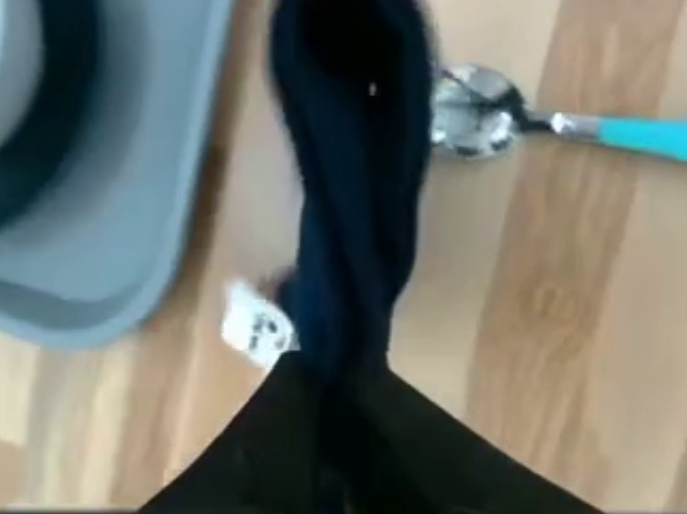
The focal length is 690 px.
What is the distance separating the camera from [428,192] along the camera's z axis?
1.036 ft

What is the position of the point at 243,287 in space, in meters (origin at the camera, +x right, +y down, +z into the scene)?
(-0.050, 0.015, 0.335)

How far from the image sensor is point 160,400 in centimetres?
34.8

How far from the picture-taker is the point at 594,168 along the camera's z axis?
302mm

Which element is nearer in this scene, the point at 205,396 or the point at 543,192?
the point at 543,192

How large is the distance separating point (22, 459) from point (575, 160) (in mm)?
324

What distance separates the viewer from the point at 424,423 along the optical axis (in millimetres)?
80

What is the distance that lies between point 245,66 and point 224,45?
20 mm

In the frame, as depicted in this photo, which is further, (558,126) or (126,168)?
(126,168)

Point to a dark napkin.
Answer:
(345, 194)

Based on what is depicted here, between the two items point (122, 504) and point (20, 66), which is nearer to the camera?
point (20, 66)

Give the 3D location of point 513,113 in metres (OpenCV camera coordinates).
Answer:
(0.071, -0.061, 0.302)

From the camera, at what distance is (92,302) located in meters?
0.35

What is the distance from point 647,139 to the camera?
11.25 inches

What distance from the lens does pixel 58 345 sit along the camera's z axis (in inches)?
13.22

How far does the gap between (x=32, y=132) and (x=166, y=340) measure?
0.12 m

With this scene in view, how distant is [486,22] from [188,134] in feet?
0.46

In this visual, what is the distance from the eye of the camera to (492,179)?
31.0 cm
